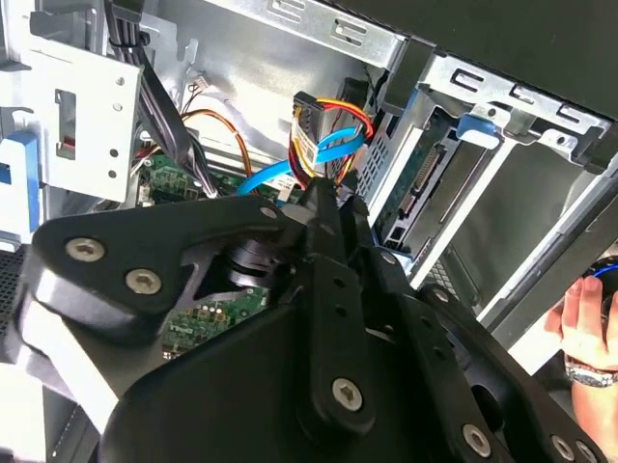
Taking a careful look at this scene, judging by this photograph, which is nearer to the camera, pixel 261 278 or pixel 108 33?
pixel 261 278

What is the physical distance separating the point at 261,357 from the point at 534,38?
13.4cm

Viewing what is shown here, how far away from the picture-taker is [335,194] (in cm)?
14.7

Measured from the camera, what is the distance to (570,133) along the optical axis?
0.161 m

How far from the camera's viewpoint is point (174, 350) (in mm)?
442

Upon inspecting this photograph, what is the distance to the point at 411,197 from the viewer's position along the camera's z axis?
184 millimetres

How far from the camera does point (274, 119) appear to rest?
1.029ft

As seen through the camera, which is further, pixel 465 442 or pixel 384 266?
pixel 384 266

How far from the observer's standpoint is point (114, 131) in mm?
152

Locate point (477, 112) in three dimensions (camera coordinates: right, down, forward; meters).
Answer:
(0.069, -0.048, 0.155)

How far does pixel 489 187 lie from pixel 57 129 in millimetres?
255

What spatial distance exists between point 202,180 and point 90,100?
0.106 m

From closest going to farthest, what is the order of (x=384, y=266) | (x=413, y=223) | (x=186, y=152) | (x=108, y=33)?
(x=384, y=266), (x=108, y=33), (x=413, y=223), (x=186, y=152)

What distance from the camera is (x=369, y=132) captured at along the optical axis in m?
0.228

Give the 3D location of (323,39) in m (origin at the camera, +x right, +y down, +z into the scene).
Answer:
(0.005, -0.064, 0.128)

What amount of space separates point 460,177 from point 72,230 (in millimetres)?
159

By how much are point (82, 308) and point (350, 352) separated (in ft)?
0.156

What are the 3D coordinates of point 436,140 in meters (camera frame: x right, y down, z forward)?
(0.058, -0.040, 0.171)

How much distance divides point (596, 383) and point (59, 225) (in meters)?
0.523

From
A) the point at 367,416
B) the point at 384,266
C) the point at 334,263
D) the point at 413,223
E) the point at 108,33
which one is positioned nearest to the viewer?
the point at 367,416

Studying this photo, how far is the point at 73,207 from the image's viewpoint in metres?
0.201

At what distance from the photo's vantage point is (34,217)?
0.165m

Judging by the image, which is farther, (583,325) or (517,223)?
(583,325)
